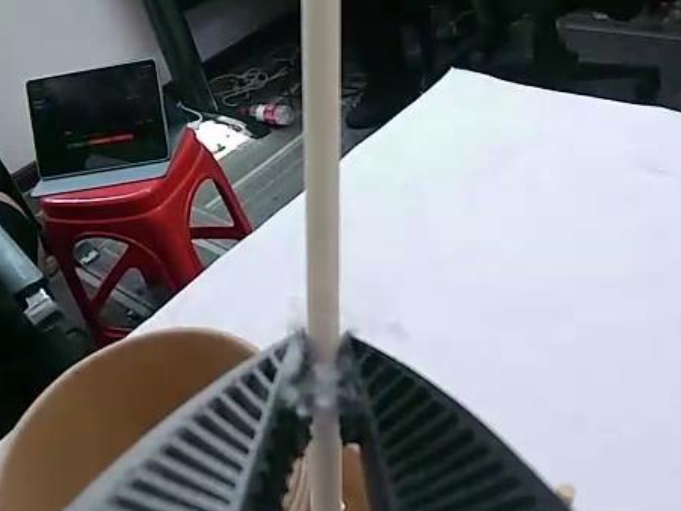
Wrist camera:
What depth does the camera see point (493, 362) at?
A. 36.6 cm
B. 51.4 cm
A

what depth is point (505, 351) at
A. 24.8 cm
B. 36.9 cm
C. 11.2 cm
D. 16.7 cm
B

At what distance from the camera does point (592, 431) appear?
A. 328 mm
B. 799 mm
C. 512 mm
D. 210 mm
A

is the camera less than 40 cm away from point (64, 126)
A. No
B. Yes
A

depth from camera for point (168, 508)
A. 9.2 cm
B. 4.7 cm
A

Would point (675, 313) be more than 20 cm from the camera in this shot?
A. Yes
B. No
A

